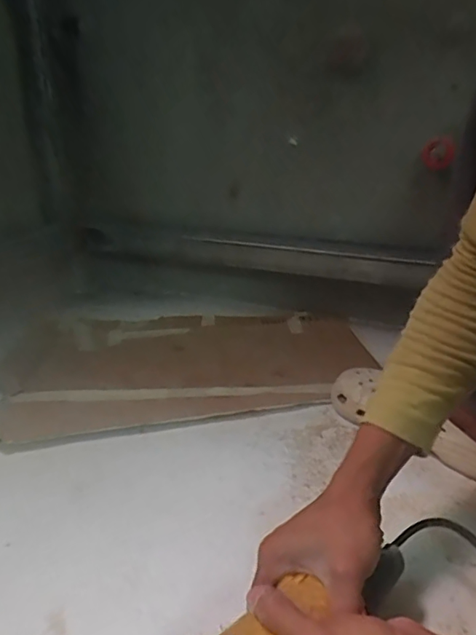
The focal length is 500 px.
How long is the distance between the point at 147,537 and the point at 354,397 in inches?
12.35

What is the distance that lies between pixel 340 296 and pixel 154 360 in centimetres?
37.1

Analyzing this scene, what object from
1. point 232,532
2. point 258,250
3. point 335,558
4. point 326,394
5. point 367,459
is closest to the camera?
point 335,558

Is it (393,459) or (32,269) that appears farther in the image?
(32,269)

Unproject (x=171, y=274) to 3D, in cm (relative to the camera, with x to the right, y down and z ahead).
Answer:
(-13.7, -8.9, 103.3)

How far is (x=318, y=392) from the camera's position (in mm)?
733

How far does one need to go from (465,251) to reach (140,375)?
1.677 feet

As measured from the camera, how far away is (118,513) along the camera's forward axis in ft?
1.76

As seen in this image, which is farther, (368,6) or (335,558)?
(368,6)

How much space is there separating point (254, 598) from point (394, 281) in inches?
25.16

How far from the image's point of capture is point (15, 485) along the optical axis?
571 mm

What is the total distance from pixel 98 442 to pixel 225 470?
0.558ft

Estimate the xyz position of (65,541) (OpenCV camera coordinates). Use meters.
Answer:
(-0.173, 0.224, 0.501)

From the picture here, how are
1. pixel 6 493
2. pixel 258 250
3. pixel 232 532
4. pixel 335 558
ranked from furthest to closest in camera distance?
pixel 258 250
pixel 6 493
pixel 232 532
pixel 335 558

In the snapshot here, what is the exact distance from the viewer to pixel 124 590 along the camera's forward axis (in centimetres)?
45.2

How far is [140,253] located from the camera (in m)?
1.08

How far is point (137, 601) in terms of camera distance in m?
0.44

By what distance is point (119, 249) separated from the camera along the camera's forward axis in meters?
1.06

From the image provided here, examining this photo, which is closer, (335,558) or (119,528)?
(335,558)

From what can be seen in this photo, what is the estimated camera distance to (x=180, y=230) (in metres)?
1.10

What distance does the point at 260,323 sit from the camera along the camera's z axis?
36.62 inches

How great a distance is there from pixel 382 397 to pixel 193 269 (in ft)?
2.13

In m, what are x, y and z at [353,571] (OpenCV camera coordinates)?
(0.079, 0.174, 0.344)
